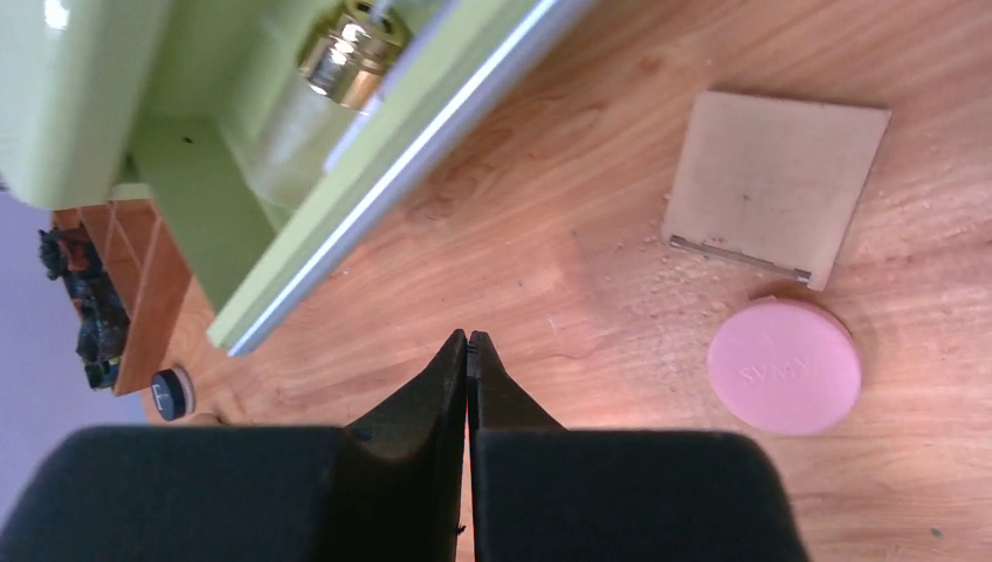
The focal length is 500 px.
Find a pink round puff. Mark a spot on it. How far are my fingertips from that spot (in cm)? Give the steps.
Where the fingertips would meet: at (471, 344), depth ≈ 14.9 cm
Pink round puff: at (785, 367), depth ≈ 19.7 cm
Ahead = object depth - fingertip depth = 19.7 - 14.9 = 4.8 cm
Right of the fingertips ≈ 12.2 cm
Down from the fingertips ≈ 1.6 cm
Distance = √(ahead² + right² + down²) = √(4.8² + 12.2² + 1.6²) = 13.2 cm
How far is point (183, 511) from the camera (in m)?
0.031
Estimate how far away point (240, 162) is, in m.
0.294
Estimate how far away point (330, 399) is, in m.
0.431
